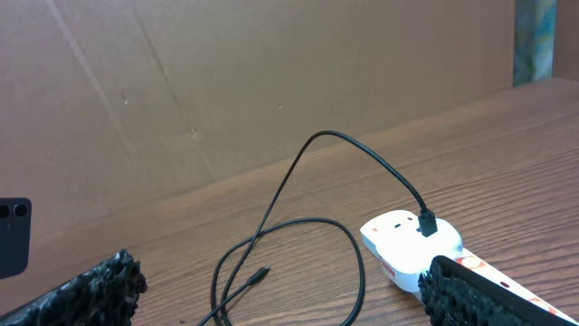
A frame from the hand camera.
from the fingertips, is the phone seen at (14,206) under 15 centimeters away

No

The white adapter seen at (404,250): still ahead of the fingertips after they advance 30 centimeters in the direction they face?

No

What lateral offset do the fingertips have to make up to be aligned with the white adapter seen at (404,250) (cm)? Just the number. Positive means right.

10.5

